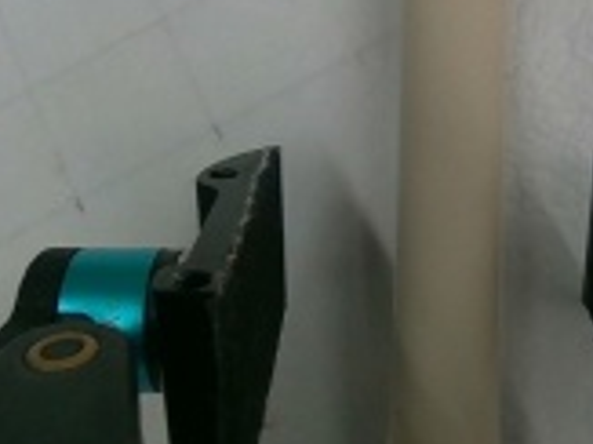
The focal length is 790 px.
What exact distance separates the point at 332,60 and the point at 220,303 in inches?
2.32

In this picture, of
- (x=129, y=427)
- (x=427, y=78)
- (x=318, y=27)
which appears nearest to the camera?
(x=129, y=427)

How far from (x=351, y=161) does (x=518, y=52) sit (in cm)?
2.9

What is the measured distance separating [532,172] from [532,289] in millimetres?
16

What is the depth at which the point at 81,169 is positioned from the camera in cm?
12.3

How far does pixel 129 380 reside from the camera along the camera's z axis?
6.5 cm

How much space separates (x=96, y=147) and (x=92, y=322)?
5.6cm

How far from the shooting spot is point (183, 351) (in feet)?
0.232

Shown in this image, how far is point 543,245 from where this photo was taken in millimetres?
106

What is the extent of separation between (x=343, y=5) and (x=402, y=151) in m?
0.028

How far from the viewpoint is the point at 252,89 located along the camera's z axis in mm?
120

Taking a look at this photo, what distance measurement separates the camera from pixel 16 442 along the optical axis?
5.9 cm

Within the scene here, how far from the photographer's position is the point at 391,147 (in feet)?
0.375

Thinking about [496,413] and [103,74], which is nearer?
[496,413]

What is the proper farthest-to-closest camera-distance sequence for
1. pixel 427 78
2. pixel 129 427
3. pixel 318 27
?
1. pixel 318 27
2. pixel 427 78
3. pixel 129 427

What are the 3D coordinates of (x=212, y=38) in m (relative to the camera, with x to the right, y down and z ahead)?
(-0.013, -0.028, 0.122)

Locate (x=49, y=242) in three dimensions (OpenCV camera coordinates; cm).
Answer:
(-3.7, 0.3, 12.2)

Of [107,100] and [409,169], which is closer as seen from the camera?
[409,169]

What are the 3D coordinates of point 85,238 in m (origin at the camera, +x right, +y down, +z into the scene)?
(-0.031, 0.002, 0.121)

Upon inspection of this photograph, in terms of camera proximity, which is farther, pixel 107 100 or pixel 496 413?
pixel 107 100

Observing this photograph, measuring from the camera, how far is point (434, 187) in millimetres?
94

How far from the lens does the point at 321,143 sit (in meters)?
0.117

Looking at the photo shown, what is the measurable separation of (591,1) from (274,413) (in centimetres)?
7.5
